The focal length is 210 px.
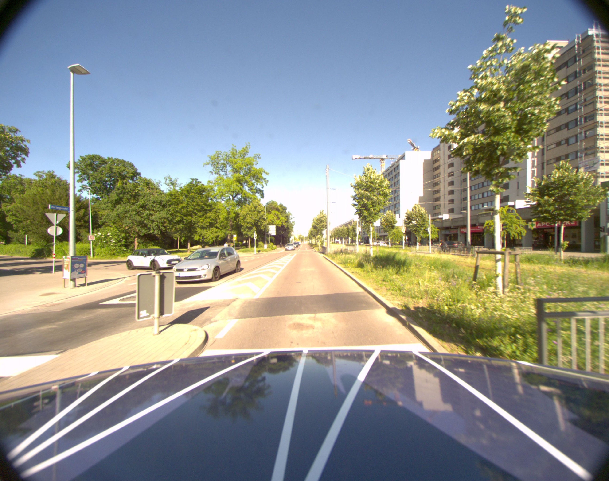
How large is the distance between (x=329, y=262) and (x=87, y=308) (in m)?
12.9

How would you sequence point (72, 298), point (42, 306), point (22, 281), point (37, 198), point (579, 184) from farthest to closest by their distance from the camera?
1. point (37, 198)
2. point (579, 184)
3. point (22, 281)
4. point (72, 298)
5. point (42, 306)

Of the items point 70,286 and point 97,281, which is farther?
point 97,281

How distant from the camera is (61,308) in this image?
251 inches

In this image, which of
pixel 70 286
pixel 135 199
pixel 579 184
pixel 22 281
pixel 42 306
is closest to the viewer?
pixel 42 306

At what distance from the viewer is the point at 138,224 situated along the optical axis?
26.7m

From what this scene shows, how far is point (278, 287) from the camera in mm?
7987

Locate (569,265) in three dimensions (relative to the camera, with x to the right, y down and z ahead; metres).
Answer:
(14.73, 1.26, 11.93)

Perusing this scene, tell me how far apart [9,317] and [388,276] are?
11.3 meters

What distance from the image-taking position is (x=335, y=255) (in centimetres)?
1954

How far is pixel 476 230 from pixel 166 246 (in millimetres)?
60255

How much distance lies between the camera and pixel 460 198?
64.4m

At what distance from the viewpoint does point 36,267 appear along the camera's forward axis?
18370mm

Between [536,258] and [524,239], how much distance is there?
2941cm

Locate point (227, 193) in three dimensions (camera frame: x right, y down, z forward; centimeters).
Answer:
(-1400, -870, 3805)

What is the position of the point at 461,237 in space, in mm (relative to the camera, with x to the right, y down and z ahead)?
(35611, -1191, 48813)

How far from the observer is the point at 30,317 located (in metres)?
5.62

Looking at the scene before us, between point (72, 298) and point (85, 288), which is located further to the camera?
point (85, 288)

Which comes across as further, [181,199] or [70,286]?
[181,199]

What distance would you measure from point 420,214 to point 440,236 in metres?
32.8

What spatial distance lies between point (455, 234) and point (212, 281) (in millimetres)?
66976

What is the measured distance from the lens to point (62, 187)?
33294mm

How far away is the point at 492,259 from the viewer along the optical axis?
15.8 feet
